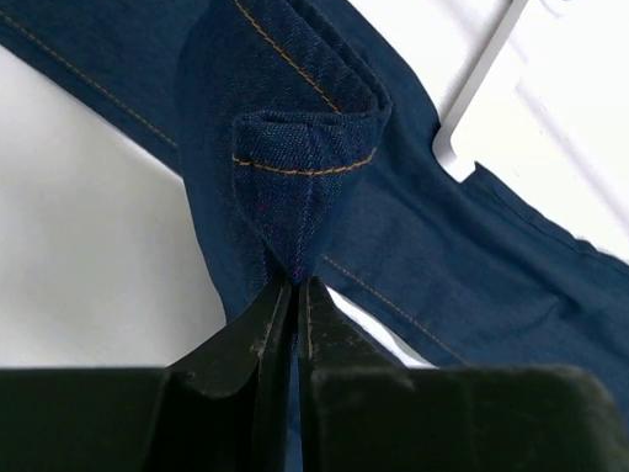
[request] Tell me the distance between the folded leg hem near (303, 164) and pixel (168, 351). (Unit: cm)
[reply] 22.5 cm.
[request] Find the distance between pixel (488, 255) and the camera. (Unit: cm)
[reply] 38.3 cm.
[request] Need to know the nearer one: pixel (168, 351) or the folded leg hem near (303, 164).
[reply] The folded leg hem near (303, 164).
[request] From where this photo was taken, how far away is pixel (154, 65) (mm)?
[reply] 295 mm.
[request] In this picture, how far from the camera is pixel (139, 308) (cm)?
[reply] 30.2 cm.
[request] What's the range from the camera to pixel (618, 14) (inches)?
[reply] 17.0 in.
